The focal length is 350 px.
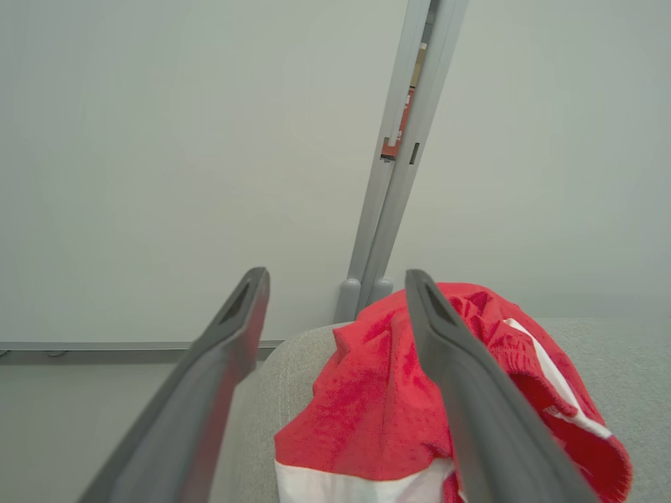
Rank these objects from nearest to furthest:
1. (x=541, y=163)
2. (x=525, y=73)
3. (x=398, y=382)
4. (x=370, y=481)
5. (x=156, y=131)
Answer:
(x=370, y=481) → (x=398, y=382) → (x=156, y=131) → (x=525, y=73) → (x=541, y=163)

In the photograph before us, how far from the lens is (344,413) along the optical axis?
219 mm

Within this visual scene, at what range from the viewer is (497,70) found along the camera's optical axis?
0.522 metres

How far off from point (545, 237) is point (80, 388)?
0.950 meters

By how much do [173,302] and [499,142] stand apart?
0.631 m

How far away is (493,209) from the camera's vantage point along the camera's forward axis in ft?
2.121

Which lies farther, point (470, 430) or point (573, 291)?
point (573, 291)

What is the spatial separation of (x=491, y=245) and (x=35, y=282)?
81.5 centimetres

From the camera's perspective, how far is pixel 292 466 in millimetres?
217

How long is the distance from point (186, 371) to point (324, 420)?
6.76 inches

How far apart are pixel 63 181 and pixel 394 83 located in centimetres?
49.9

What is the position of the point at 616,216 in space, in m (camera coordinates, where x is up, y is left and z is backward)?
(0.073, -0.591, -0.721)

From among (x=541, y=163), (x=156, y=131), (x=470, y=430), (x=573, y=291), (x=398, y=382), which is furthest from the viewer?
(x=573, y=291)

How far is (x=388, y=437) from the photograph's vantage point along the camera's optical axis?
174 millimetres

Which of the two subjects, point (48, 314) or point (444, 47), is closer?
point (444, 47)

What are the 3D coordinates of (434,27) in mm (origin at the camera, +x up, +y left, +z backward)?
(317, -140, -479)

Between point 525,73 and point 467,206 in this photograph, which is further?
point 467,206

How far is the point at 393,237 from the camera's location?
2.068ft

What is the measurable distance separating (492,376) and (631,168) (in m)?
0.831

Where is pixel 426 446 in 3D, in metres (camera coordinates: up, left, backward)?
(-0.098, -0.045, -0.172)

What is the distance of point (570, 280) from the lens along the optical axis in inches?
30.99

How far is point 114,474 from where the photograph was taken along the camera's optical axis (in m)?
0.051

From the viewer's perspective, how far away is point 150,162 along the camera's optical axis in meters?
0.481
